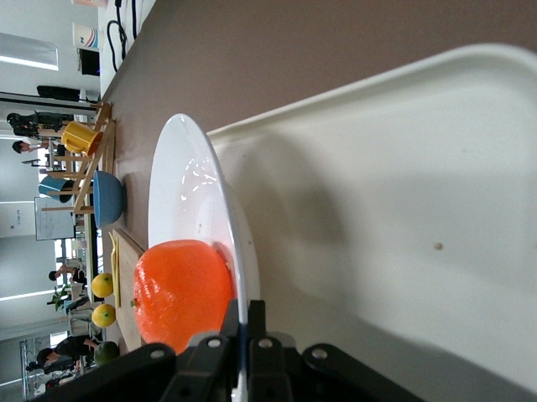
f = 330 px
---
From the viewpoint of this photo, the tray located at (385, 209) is 14.3 cm away.
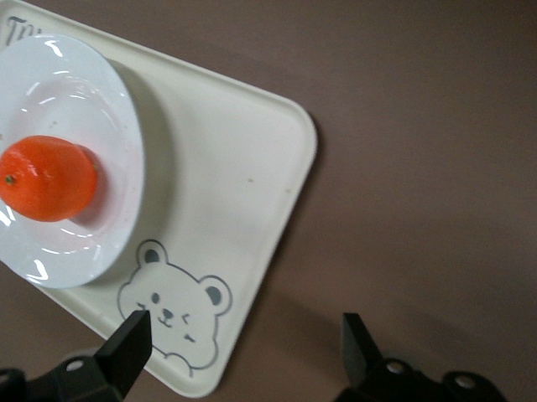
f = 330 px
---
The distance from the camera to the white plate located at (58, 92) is 31.0 cm.
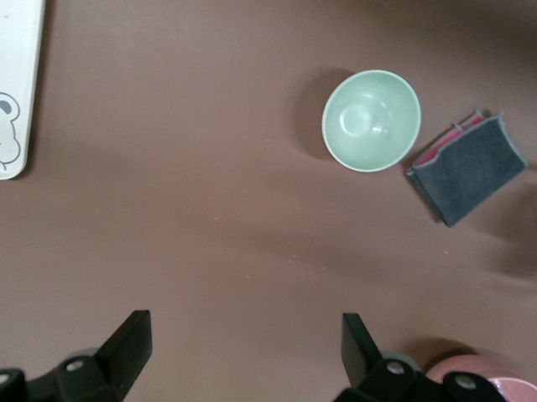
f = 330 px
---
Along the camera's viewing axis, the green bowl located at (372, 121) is 43.0 cm out.
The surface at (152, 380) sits 55.4 cm from the camera.
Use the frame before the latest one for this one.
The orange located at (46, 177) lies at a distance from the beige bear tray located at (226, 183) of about 14.4 cm.
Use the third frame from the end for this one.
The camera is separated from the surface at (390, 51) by 14.1 cm.
